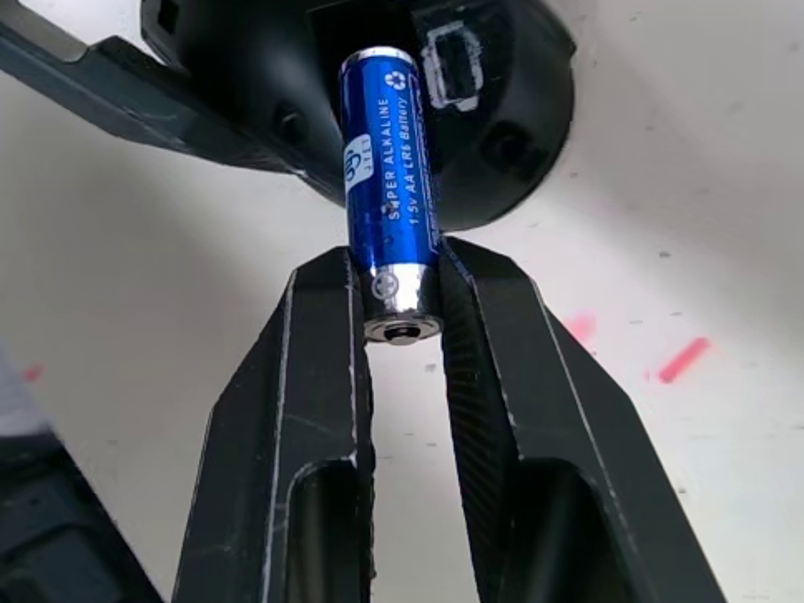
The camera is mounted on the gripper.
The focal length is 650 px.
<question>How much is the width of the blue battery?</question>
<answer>1.4 centimetres.</answer>
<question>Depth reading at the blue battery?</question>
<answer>10.1 centimetres.</answer>
